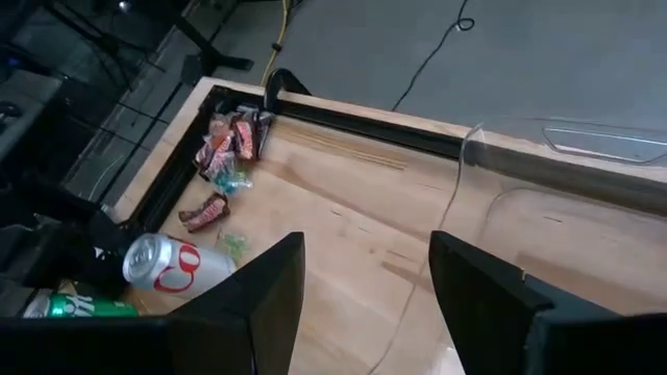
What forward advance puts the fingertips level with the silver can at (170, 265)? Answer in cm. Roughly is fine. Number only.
22

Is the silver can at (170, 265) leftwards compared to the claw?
Yes

